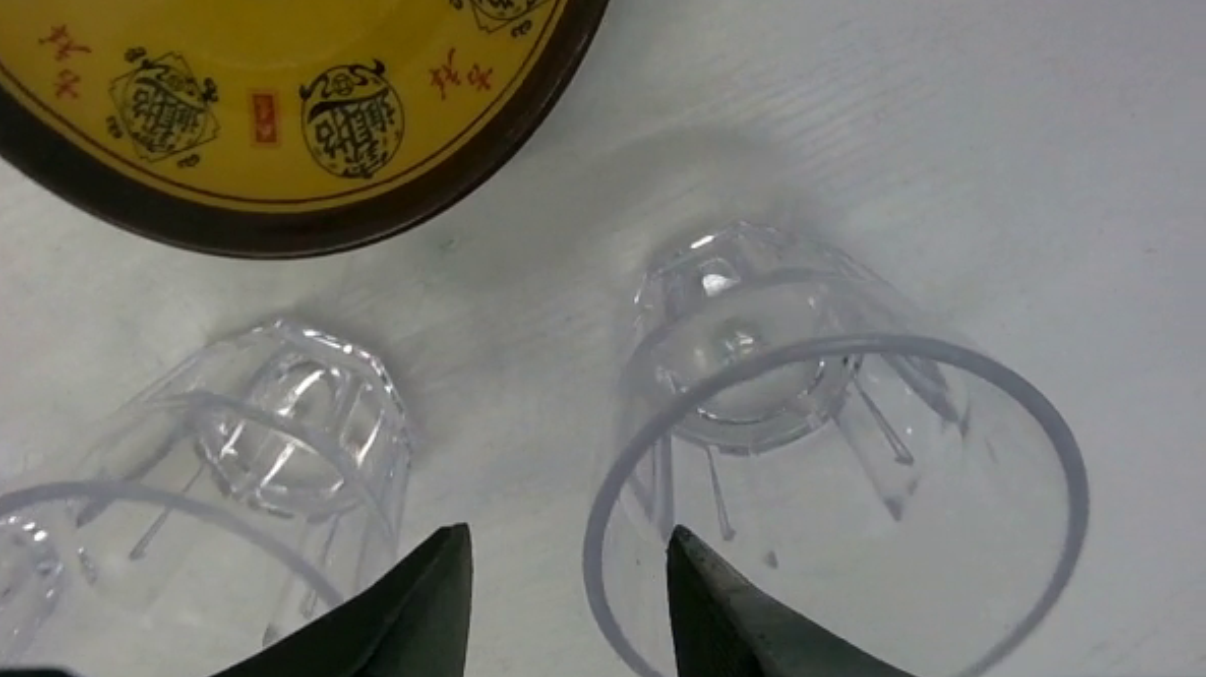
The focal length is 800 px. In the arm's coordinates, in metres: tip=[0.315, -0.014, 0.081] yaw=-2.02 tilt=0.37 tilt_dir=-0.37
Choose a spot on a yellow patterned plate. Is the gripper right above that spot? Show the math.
Yellow patterned plate: at (263, 90)
Where the gripper would land: (575, 355)
Offset right in the picture ≈ -0.064 m
Offset up in the picture ≈ 0.069 m
Picture right, in the arm's axes = (cos(yaw), sin(yaw)) = (cos(-2.02), sin(-2.02)) = (-0.434, -0.901)
Picture up, in the arm's axes = (-sin(yaw), cos(yaw)) = (0.901, -0.434)
Move = offset right · picture right + offset up · picture up = -0.064 · (-0.434, -0.901) + 0.069 · (0.901, -0.434) = (0.090, 0.028) m
New position = tip + move = (0.315, -0.014) + (0.090, 0.028) = (0.405, 0.014) m
Distance to move = √(0.090² + 0.028²) = 0.094 m
Lined up (within 0.02 m)? 0.094 ≥ 0.02, so no
